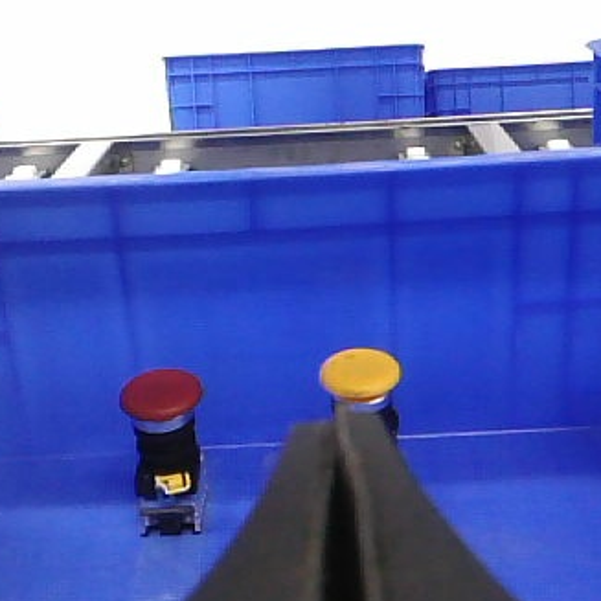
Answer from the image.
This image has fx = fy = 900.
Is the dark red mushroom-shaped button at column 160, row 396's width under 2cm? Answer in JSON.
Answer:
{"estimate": false}
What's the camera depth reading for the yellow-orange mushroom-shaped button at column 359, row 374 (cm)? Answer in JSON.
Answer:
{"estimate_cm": 43}
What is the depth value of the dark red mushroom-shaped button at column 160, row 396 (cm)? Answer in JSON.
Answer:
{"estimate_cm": 42}
